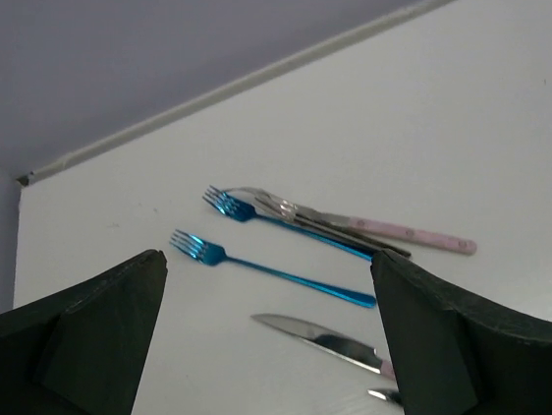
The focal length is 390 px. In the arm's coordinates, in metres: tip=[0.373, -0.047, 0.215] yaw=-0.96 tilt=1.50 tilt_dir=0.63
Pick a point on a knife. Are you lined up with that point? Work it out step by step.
Knife: pixel (336, 344)
Spot straight below the gripper: (335, 372)
Error right in the image ≈ 0.003 m
Error up in the image ≈ 0.022 m
Image right, in the arm's axes = (cos(yaw), sin(yaw)) = (cos(-0.96), sin(-0.96)) = (0.574, -0.819)
Image up, in the arm's axes = (-sin(yaw), cos(yaw)) = (0.819, 0.574)
Move = error right * image right + error up * image up = 0.003 * (0.574, -0.819) + 0.022 * (0.819, 0.574) = (0.020, 0.010) m
New position = tip + move = (0.373, -0.047) + (0.020, 0.010) = (0.393, -0.037) m
Distance to move = sqrt(0.020^2 + 0.010^2) = 0.022 m
Lined up (within 0.02 m)? 0.022 >= 0.02, so no
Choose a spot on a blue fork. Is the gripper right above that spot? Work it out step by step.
Blue fork: pixel (205, 252)
Spot straight below the gripper: (335, 372)
Error right in the image ≈ -0.122 m
Error up in the image ≈ 0.122 m
Image right, in the arm's axes = (cos(yaw), sin(yaw)) = (cos(-0.96), sin(-0.96)) = (0.574, -0.819)
Image up, in the arm's axes = (-sin(yaw), cos(yaw)) = (0.819, 0.574)
Move = error right * image right + error up * image up = -0.122 * (0.574, -0.819) + 0.122 * (0.819, 0.574) = (0.030, 0.170) m
New position = tip + move = (0.373, -0.047) + (0.030, 0.170) = (0.403, 0.123) m
Distance to move = sqrt(0.030^2 + 0.170^2) = 0.173 m
Lined up (within 0.02 m)? 0.173 >= 0.02, so no
